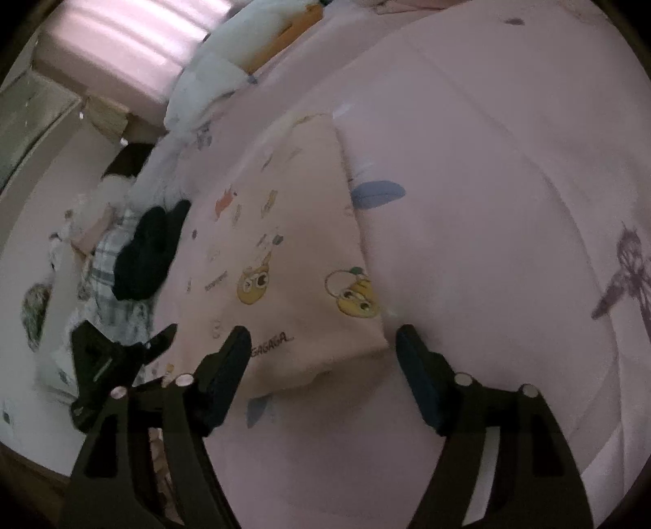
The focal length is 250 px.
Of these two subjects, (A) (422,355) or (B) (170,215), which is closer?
(A) (422,355)

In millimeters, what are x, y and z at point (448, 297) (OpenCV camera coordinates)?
(49, 12, 89)

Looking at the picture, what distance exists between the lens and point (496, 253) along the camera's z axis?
81mm

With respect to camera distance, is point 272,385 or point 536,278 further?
point 272,385

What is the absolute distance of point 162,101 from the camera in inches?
38.14

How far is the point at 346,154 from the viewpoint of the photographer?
19.3cm

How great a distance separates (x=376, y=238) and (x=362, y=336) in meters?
0.054

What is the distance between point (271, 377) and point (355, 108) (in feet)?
0.793

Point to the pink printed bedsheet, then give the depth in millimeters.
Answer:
(488, 171), 98 millimeters

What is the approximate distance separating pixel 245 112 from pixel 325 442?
546 mm

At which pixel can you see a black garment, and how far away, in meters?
(147, 252), 0.505 meters

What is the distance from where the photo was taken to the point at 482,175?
99mm

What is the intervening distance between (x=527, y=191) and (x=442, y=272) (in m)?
0.058

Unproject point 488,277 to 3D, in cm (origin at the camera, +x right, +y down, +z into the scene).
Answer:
(6.2, 0.4, 8.1)

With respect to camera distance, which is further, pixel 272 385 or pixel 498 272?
pixel 272 385

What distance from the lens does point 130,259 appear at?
52.6 centimetres

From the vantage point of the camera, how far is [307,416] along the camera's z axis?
10.9 cm

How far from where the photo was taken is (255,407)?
0.450 feet

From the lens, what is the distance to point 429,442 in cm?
6.9
